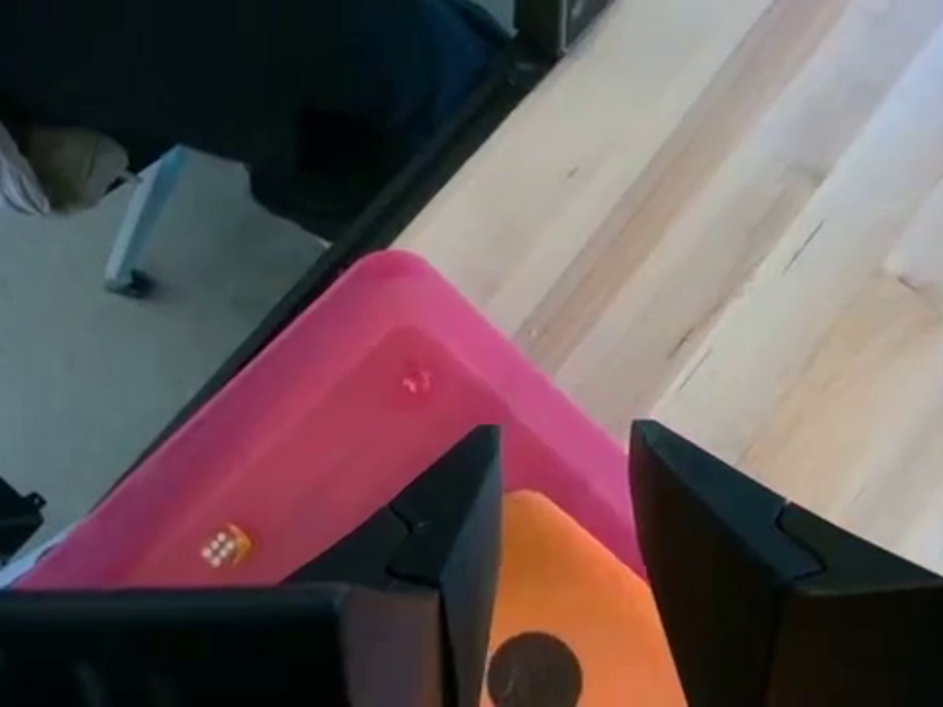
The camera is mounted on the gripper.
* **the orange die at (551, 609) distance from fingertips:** 3.2 cm
